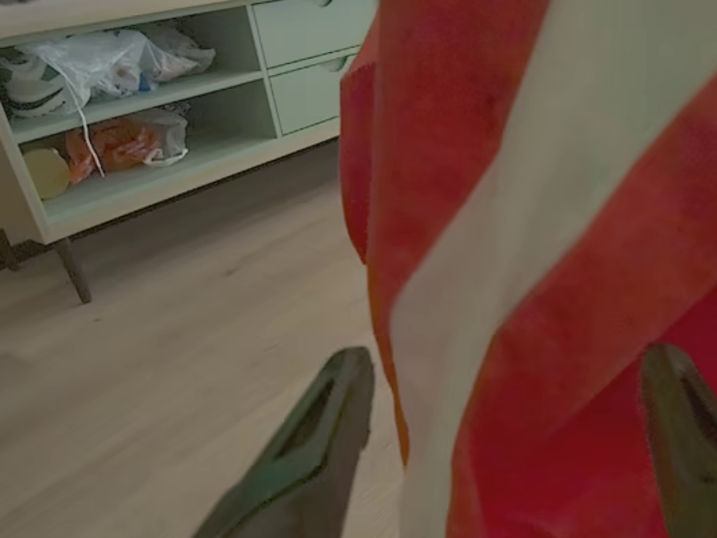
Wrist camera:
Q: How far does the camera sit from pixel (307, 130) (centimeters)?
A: Maybe 172.8 centimeters.
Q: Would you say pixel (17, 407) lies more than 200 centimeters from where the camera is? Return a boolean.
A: false
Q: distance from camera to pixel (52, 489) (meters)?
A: I'd say 0.981 meters.
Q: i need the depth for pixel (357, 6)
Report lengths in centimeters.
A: 173.5 centimeters or so.
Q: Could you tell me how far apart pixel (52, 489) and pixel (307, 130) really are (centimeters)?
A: It comes to 101.3 centimeters.
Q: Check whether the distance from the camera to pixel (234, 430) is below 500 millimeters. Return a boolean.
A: false
